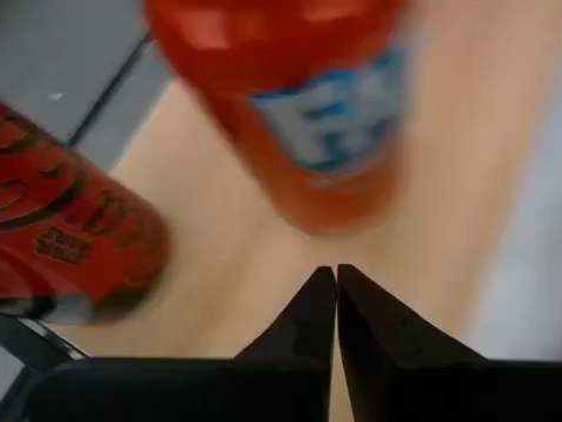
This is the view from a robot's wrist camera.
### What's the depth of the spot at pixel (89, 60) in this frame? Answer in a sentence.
Looking through the camera, the spot at pixel (89, 60) is about 1532 millimetres away.

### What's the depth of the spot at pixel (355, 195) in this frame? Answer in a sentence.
Looking through the camera, the spot at pixel (355, 195) is about 131 millimetres away.

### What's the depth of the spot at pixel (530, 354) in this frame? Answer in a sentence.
Looking through the camera, the spot at pixel (530, 354) is about 251 millimetres away.

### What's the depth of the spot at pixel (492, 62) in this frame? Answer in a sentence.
Looking through the camera, the spot at pixel (492, 62) is about 178 millimetres away.

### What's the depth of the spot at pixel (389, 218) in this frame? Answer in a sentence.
Looking through the camera, the spot at pixel (389, 218) is about 163 millimetres away.

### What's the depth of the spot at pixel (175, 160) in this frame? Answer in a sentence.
Looking through the camera, the spot at pixel (175, 160) is about 203 millimetres away.

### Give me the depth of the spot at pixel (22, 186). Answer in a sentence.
Judging by eye, the spot at pixel (22, 186) is 109 millimetres from the camera.

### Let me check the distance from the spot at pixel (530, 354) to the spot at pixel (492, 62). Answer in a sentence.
The actual distance between the spot at pixel (530, 354) and the spot at pixel (492, 62) is close to 198 millimetres.

